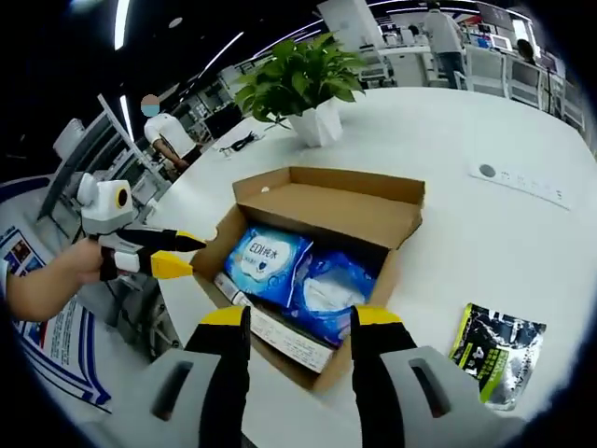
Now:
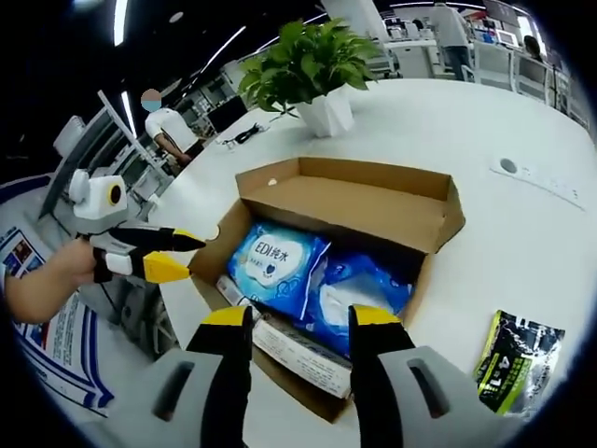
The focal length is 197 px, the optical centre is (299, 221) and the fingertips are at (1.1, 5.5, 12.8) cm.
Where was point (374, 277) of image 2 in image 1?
[347, 270]
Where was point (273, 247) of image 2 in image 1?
[265, 247]
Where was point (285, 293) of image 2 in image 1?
[275, 285]
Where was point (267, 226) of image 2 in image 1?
[260, 228]
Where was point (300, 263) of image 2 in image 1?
[288, 260]
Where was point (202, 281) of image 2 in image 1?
[202, 277]
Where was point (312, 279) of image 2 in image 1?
[298, 273]
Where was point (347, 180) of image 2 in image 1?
[331, 187]
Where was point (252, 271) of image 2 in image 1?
[246, 268]
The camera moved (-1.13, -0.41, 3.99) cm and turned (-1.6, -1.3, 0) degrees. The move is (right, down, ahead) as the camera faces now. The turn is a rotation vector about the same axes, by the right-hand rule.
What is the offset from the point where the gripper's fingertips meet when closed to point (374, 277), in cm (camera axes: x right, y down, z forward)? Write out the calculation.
In image 1: (347, 270)
Lens distortion: too large to triangulate
Estimated depth ~ 17.2 cm
Right of the camera ~ 7.1 cm
Down from the camera ~ 5.4 cm
Offset = (right, down, depth) - fingertips = (7.1, 5.4, 17.2) - (1.1, 5.5, 12.8) = (6.0, -0.1, 4.4) cm
Between the fingers? no
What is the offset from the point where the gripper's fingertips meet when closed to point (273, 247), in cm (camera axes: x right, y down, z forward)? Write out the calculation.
In image 1: (265, 247)
Lens distortion: small
Without the rotation = (265, 247) rotated by (1.6, 1.3, 0) degrees = (270, 241)
Parallax in y = 241 - 247 = -6 px, too small to triangulate
Estimated depth ~ 28.0 cm
Right of the camera = (x - centre x) * depth / focal length = (273 - 299) * 28.0 / 197 = -3.7 cm
Down from the camera = (y - centre y) * depth / focal length = (247 - 221) * 28.0 / 197 = 3.7 cm
Offset = (right, down, depth) - fingertips = (-3.7, 3.7, 28.0) - (1.1, 5.5, 12.8) = (-4.8, -1.8, 15.2) cm
Between the fingers? no
